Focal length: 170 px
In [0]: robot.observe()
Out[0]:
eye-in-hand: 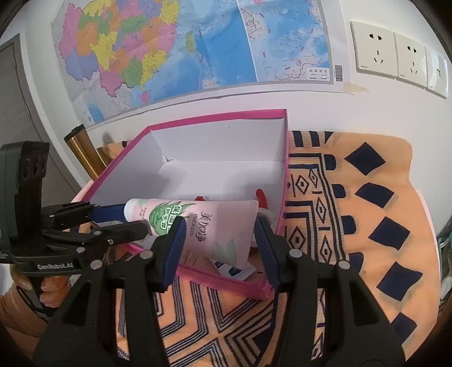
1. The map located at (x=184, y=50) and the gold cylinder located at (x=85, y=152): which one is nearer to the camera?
The map is in front.
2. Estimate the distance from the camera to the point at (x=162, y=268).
It's about 68 mm away.
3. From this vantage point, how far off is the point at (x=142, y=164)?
It's about 348 mm away.
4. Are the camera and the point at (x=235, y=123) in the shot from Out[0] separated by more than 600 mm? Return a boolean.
False
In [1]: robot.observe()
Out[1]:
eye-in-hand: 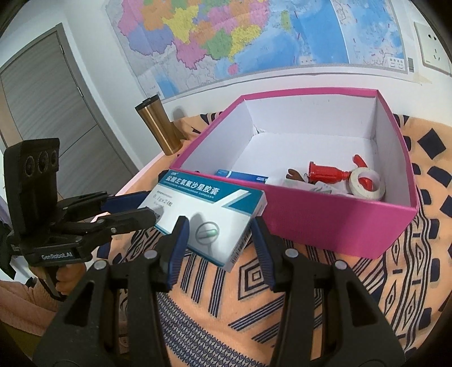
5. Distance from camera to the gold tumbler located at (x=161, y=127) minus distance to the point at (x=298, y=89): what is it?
It's 226 mm farther away.
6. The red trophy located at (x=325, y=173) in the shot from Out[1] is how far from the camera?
The red trophy located at (x=325, y=173) in the shot from Out[1] sits about 218 mm away.
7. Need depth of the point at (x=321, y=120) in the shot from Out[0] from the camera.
I'd estimate 257 mm.
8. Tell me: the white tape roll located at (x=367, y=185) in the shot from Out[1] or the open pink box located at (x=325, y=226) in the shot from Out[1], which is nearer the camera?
It's the open pink box.
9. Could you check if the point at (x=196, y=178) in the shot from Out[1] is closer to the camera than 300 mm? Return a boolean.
True
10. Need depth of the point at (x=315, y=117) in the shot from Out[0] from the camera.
I'd estimate 259 mm.
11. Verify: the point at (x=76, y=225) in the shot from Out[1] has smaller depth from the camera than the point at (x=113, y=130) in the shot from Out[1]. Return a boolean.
True
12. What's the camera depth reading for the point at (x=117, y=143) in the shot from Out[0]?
506 mm from the camera.
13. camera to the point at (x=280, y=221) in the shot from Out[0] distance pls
Estimated at 119 mm.
